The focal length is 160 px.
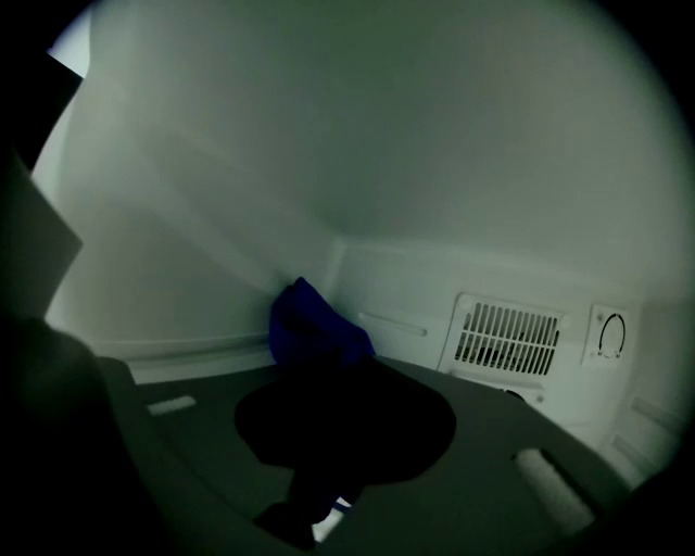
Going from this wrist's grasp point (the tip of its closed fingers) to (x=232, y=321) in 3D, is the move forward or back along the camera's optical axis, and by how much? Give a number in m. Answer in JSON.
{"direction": "back", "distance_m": 0.020}

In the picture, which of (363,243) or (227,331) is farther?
(363,243)

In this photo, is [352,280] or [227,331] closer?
[227,331]

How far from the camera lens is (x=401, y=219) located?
0.346 ft

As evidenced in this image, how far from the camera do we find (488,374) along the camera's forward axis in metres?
0.091

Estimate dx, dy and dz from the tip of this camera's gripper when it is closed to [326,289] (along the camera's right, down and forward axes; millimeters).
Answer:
(-17, -38, 52)

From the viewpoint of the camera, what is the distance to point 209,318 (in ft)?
0.239

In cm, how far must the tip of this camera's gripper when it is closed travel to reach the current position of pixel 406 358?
5.7

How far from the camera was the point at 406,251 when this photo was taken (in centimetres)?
13.3

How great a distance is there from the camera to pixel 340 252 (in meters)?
0.159

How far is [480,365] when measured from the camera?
96 millimetres

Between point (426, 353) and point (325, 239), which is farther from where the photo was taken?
point (325, 239)

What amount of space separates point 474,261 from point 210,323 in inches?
7.14

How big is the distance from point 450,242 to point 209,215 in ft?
0.501

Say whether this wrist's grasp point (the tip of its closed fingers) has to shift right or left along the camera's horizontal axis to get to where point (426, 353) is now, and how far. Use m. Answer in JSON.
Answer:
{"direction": "right", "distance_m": 0.066}

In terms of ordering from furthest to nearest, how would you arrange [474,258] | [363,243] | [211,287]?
[363,243]
[474,258]
[211,287]

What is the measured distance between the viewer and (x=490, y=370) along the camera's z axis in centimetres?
9.1

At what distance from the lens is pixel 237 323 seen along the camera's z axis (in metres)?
0.090

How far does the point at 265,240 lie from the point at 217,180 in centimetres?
4.6

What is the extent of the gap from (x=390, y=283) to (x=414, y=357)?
0.064m

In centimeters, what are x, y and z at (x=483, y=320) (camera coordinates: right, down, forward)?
(10.1, 3.5, 10.2)

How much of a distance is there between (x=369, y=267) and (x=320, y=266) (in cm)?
4.6

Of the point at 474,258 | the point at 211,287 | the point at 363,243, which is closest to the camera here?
the point at 211,287

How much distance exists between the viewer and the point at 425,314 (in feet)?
0.398

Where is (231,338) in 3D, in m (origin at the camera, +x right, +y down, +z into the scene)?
(-0.075, 0.040, 0.087)

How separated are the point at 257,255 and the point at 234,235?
20 millimetres

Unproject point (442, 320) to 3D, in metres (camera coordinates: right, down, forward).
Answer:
(0.071, 0.036, 0.115)
